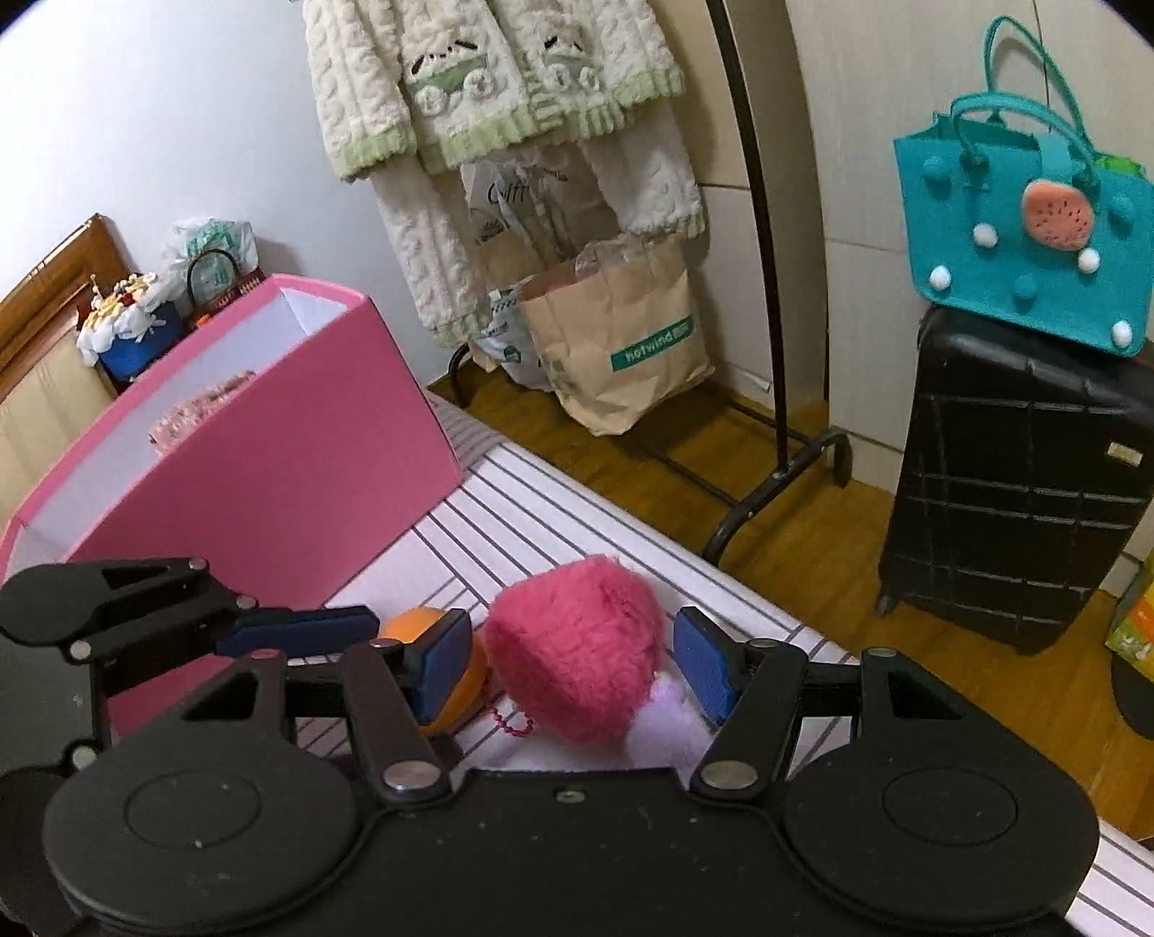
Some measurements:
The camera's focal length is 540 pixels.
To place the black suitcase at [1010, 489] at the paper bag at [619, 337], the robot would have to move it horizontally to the left in the image.
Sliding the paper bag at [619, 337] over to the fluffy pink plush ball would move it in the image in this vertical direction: down.
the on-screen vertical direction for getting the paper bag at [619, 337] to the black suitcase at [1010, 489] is down
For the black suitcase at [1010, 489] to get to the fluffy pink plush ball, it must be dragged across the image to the left.
